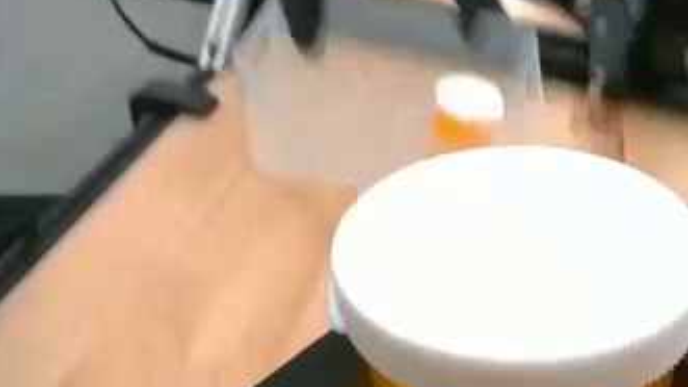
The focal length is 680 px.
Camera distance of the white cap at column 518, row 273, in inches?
3.0 in.
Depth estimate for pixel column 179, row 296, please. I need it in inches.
15.4 in.
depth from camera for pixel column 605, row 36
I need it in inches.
24.3 in.
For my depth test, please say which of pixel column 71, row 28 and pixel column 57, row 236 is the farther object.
Pixel column 71, row 28.
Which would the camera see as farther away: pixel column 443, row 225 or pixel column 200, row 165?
Pixel column 200, row 165.
